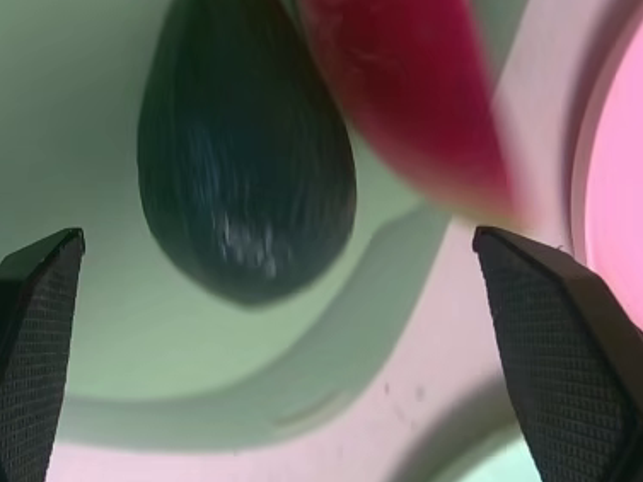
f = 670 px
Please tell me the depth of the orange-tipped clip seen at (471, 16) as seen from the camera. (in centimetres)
not found

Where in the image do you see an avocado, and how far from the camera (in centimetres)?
(246, 160), 17.8 cm

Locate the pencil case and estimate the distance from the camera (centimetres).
not in the image

